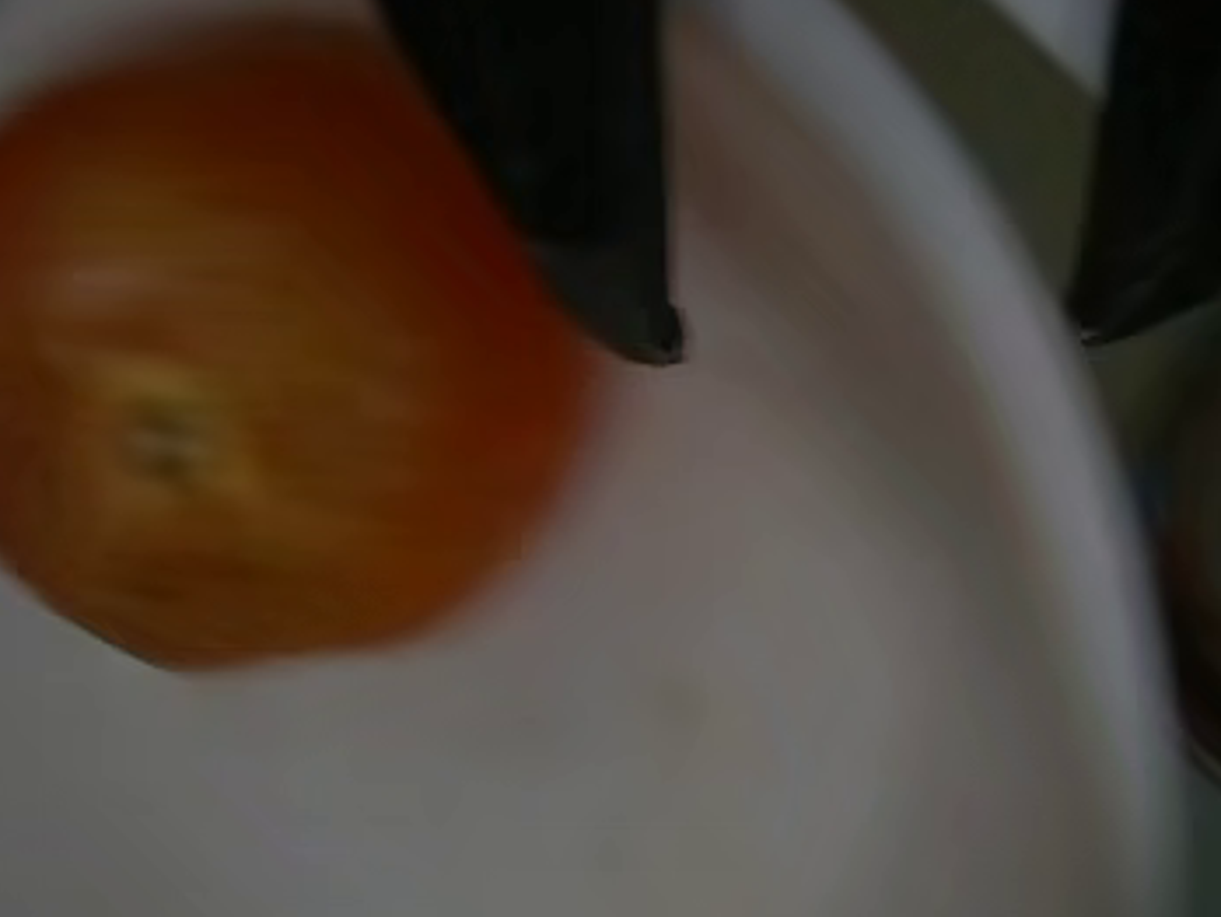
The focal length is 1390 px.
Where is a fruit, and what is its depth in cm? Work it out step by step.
Position in the image: (232, 379)
Endpoints: (52, 85), (408, 634)
Size in the image = sqrt((408 - 52)**2 + (634 - 85)**2) = 654 px
Physical size ~ 5.9 cm
Depth = focal length * physical size / size in the image = 1390 * 5.9 / 654 = 12.5 cm
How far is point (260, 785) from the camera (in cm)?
18.7
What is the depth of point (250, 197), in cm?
11.9
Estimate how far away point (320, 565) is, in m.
0.12
